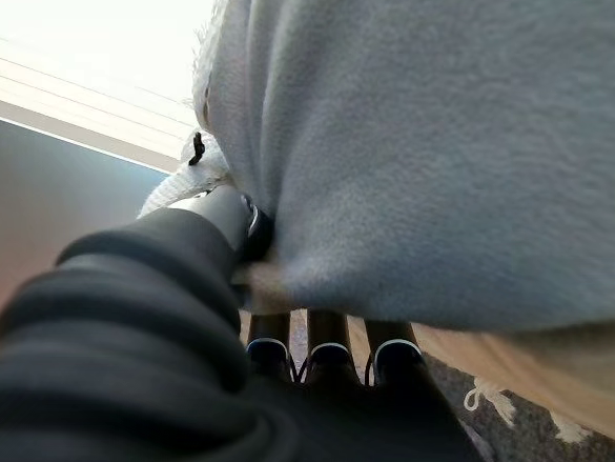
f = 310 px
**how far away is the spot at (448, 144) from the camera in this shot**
approximately 5.8 cm

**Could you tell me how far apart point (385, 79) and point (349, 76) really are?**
approximately 0.8 cm

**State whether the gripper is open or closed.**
Can't tell; it's partly hidden.

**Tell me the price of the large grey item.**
Can't tell from the photo.

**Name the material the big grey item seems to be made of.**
Soft, fleecy fabric.

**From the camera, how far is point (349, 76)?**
approximately 6.8 cm

